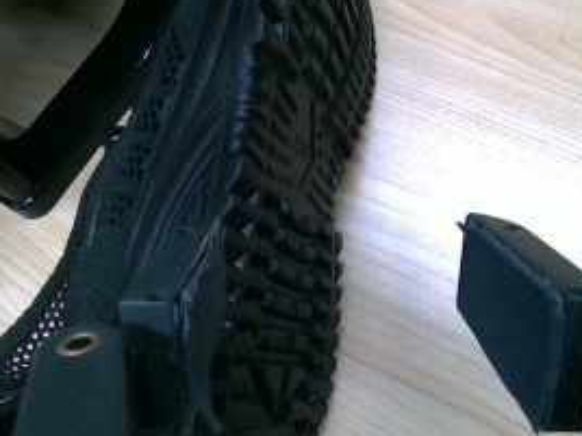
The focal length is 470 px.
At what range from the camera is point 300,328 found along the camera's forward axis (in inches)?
6.39

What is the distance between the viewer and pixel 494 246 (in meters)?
0.09

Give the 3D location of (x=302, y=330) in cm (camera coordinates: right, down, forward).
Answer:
(0.4, 3.9, 16.3)

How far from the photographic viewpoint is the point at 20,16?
0.33m

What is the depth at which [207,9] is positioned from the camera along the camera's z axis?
0.508 feet

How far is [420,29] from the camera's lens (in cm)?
24.6

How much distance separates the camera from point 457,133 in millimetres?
217

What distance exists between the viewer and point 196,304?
0.07 meters

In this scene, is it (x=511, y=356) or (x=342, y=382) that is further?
(x=342, y=382)

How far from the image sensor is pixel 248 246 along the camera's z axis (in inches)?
5.10

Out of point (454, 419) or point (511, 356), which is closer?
point (511, 356)

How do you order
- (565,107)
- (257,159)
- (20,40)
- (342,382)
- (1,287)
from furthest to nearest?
(20,40) → (1,287) → (565,107) → (342,382) → (257,159)

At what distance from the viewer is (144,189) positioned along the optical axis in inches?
5.74

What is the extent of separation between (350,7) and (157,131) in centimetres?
11.2

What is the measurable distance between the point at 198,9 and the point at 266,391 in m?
0.12

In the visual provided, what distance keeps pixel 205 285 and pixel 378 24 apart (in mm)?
217

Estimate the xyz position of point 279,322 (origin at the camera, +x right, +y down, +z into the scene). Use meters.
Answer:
(-0.004, 0.033, 0.149)

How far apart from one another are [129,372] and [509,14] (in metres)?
0.25

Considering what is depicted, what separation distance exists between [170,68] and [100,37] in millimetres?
172

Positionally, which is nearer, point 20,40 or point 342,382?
point 342,382

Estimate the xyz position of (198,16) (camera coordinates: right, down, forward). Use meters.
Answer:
(-0.031, -0.067, 0.157)

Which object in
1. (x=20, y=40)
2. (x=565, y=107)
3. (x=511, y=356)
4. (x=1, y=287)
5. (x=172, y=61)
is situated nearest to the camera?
(x=511, y=356)

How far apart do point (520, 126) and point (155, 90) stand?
15.8cm
